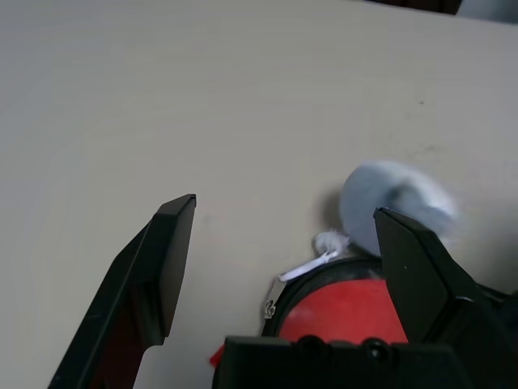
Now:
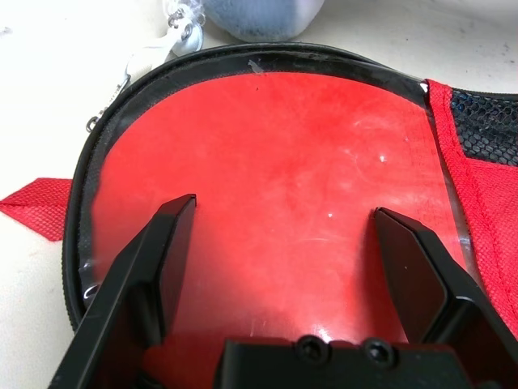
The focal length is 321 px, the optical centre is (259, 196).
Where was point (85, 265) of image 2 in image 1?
out of view
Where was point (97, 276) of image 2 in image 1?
out of view
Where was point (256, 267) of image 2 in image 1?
out of view
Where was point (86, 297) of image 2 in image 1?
out of view
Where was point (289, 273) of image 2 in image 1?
out of view
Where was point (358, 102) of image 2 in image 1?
hidden
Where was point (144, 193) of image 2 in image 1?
hidden
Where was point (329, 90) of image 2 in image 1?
hidden
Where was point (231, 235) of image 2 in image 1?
out of view
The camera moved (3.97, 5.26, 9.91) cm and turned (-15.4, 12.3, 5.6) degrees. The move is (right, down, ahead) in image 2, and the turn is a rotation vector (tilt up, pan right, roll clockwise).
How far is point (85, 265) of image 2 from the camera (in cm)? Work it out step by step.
Match in image 1: out of view, so can't triangulate
Depth ≈ 10.2 cm
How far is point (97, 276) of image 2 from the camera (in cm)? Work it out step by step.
Match in image 1: out of view, so can't triangulate
Depth ≈ 10.1 cm
